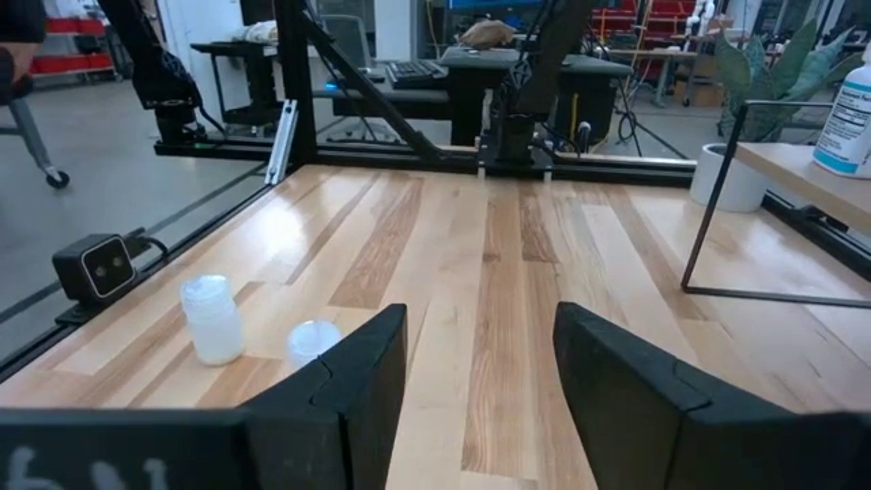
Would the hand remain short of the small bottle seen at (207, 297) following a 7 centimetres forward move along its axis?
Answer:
yes
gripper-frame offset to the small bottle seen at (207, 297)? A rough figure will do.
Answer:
17 centimetres left; 8 centimetres down; 18 centimetres forward
